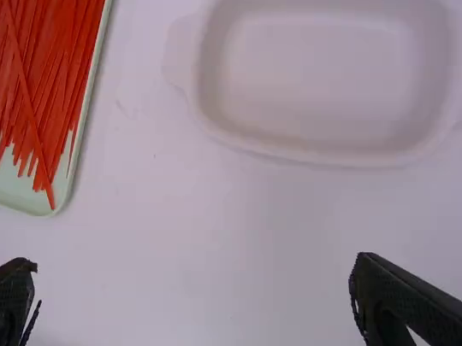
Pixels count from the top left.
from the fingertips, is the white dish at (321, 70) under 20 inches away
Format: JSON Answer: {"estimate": true}
